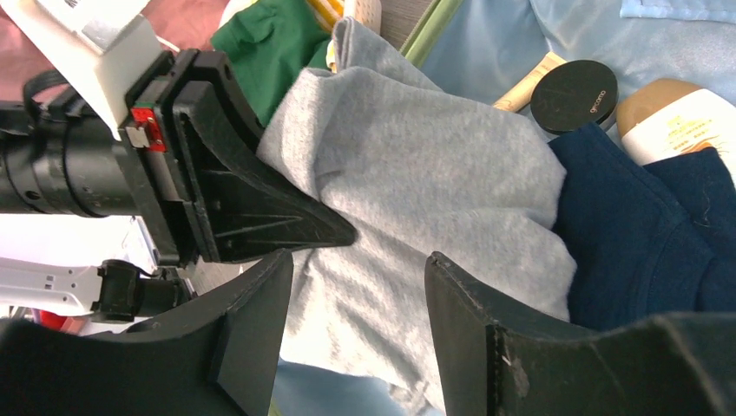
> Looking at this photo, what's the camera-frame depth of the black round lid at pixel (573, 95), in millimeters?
296
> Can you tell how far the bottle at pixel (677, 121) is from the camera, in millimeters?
251
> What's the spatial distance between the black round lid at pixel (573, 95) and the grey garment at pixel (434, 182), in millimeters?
164
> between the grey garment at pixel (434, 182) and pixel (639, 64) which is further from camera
pixel (639, 64)
